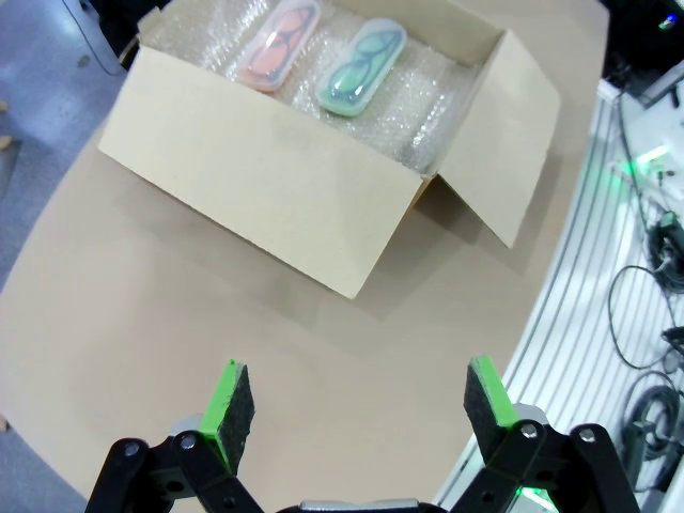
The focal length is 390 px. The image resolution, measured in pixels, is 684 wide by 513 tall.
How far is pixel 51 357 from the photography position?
1.193 ft

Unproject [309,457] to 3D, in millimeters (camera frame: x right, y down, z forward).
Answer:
(-34, 206, 372)

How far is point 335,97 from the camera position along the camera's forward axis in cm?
42.5

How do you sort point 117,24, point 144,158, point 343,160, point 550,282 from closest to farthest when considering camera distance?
point 343,160, point 144,158, point 550,282, point 117,24

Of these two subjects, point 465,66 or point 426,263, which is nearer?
point 426,263

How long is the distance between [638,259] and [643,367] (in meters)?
0.214

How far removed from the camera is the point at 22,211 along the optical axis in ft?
4.223

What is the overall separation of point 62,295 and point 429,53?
22.31 inches

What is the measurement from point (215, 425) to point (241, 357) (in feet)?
0.990

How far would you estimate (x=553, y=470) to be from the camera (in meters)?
0.089

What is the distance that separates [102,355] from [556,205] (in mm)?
587

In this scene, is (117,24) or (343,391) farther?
(117,24)

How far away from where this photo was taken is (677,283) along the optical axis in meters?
0.587

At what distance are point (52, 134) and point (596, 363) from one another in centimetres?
209.5

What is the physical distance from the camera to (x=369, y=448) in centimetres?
37.8

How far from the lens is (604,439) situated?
8.4 cm

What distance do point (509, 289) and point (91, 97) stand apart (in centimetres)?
184.3

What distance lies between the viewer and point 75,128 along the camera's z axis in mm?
1371

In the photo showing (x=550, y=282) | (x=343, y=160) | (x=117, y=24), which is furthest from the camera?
(x=117, y=24)

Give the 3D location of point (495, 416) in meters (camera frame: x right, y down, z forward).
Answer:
(0.047, 0.047, 0.105)

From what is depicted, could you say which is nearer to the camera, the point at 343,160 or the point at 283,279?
the point at 343,160

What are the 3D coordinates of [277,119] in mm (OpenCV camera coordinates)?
(-60, -133, 339)

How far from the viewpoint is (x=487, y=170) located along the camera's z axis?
35.1 centimetres
